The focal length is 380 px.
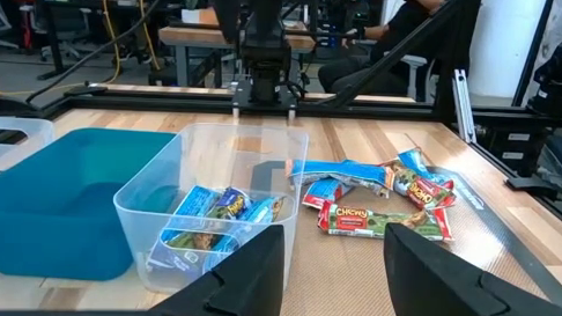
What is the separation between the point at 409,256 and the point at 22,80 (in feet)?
12.82

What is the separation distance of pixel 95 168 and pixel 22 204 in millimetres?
110

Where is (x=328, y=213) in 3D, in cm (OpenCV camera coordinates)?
(5.2, 5.9, 39.5)

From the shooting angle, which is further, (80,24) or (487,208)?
(80,24)

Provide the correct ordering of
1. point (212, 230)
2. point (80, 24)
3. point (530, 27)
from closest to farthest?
point (212, 230) < point (530, 27) < point (80, 24)

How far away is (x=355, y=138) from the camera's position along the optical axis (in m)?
0.66

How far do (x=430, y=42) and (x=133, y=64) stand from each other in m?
3.19

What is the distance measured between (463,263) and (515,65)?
13.120ft

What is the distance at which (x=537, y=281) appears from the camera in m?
0.33

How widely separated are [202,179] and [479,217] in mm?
345

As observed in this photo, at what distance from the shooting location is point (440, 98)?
747 millimetres

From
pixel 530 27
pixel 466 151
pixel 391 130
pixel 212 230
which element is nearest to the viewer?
pixel 212 230

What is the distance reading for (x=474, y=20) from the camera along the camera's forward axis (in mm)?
691

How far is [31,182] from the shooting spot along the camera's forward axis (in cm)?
36.3

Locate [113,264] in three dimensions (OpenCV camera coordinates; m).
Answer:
(-0.136, 0.087, 0.308)

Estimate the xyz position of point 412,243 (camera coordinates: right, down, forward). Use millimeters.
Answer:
(31, 20, 87)

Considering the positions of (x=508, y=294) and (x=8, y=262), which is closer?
(x=508, y=294)

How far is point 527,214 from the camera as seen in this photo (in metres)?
0.44

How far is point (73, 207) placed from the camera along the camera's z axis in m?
0.41

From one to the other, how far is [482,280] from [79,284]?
326 millimetres

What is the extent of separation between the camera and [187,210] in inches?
14.20

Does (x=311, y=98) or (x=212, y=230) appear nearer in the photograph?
(x=212, y=230)

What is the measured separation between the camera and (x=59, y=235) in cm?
29.0
